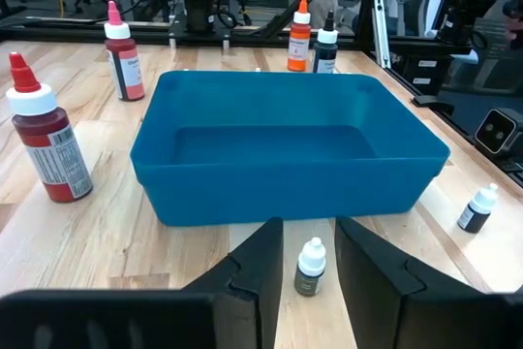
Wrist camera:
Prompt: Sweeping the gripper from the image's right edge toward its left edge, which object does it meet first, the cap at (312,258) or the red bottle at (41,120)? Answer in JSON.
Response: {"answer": "the cap"}

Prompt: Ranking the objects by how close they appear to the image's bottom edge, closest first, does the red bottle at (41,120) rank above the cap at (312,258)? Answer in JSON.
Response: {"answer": "no"}

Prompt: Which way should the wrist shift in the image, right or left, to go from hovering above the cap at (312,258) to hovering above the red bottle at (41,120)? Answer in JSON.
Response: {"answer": "left"}

